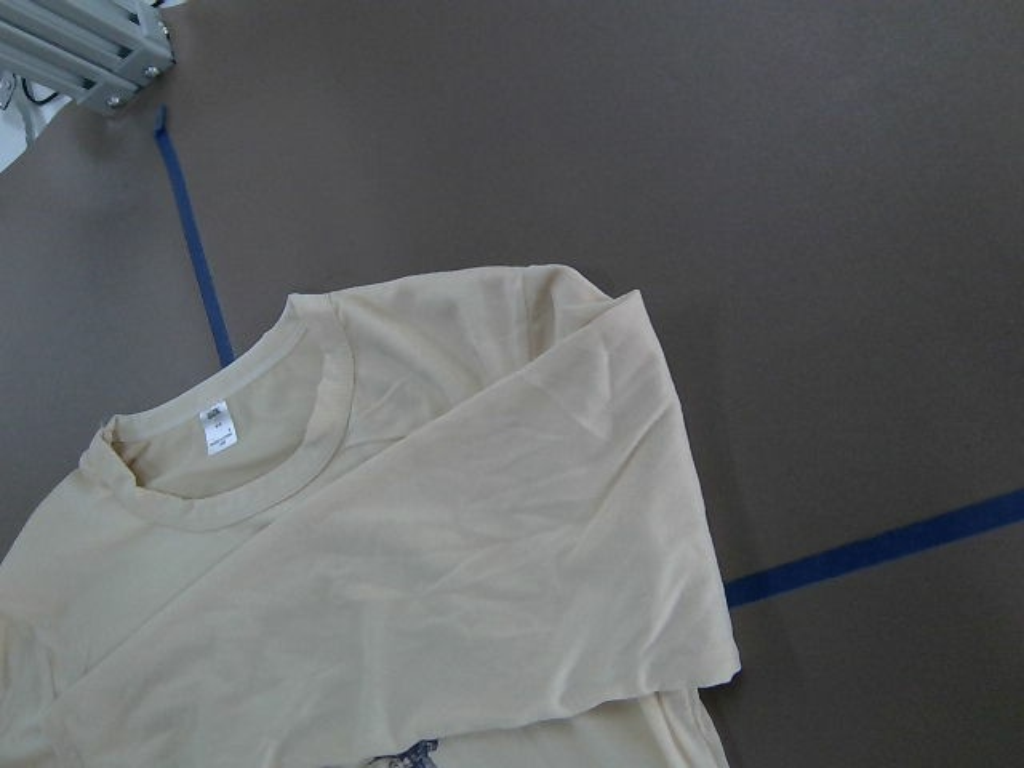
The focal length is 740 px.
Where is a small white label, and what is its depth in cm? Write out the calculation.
Location: (215, 420)
Endpoints: (213, 407), (223, 449)
Apparent span = √((223 - 213)² + (449 - 407)²) = 43 px
Actual span ≈ 2.4 cm
Distance = focal length × actual span / apparent span = 740 × 2.4 / 43 = 41.3 cm
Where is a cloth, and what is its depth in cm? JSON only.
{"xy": [445, 543], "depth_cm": 32.9}
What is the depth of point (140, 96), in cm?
44.7
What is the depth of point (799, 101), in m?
0.290
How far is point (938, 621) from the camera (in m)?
0.259
